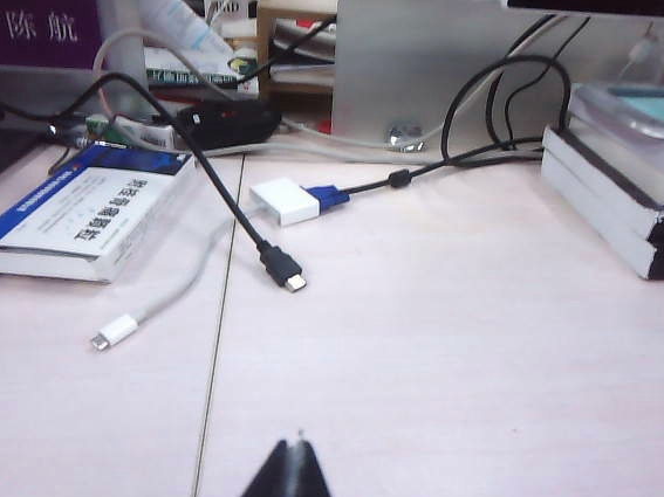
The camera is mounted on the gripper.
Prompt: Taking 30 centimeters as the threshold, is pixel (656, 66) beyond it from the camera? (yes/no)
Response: yes

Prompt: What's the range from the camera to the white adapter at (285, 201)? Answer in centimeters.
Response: 46.5 centimeters

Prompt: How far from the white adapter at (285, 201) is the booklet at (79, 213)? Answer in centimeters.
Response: 16.1 centimeters

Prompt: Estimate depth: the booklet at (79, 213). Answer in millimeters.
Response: 403 millimeters

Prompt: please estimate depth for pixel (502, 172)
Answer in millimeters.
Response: 573 millimeters

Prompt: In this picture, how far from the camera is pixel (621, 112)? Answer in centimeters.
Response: 45.3 centimeters

